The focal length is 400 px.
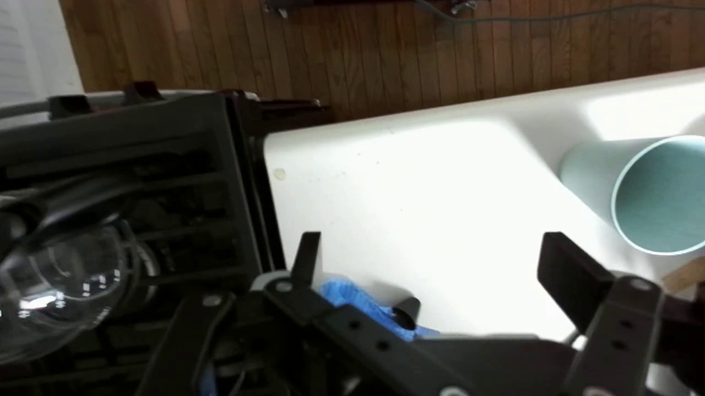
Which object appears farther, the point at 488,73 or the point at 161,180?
the point at 488,73

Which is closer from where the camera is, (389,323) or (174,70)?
(389,323)

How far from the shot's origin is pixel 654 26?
1233mm

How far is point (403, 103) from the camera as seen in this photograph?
1338 millimetres

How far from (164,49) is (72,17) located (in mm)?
301

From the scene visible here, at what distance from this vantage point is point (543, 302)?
0.452 meters

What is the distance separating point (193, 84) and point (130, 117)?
3.348ft

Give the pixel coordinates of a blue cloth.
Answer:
(357,300)

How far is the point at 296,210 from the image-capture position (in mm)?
446

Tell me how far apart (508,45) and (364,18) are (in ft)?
1.519

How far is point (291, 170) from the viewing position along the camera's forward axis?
43.6 cm

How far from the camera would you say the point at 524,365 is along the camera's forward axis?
87 millimetres

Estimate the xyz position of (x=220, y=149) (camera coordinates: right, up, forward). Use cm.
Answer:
(-13.3, 5.0, 39.8)

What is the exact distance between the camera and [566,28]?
125.2cm

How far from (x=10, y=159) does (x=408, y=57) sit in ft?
3.607

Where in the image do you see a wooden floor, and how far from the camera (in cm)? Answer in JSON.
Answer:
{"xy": [357, 66], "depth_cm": 130.9}

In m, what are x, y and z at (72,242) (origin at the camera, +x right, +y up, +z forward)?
(-0.236, -0.035, 0.338)

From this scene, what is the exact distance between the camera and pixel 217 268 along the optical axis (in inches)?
16.56
